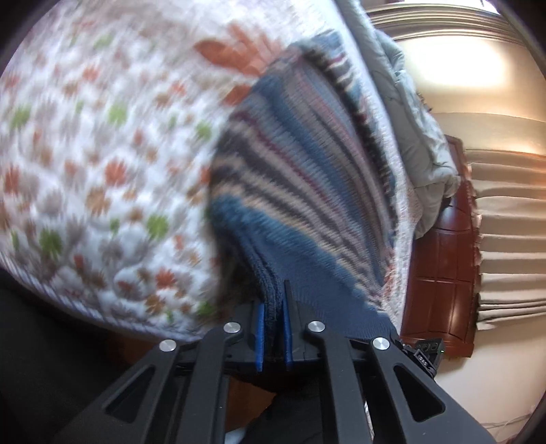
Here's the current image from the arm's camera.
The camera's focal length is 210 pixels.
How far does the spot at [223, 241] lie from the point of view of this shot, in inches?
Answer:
Close to 4.6in.
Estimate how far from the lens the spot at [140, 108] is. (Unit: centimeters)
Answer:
I'd estimate 7.3cm.
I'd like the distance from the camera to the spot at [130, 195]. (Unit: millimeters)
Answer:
75mm or so.
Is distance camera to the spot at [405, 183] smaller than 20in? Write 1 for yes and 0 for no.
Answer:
0
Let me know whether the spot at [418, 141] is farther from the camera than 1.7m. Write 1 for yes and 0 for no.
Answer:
0
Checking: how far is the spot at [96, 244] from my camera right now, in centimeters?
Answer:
It's 6.2cm away.
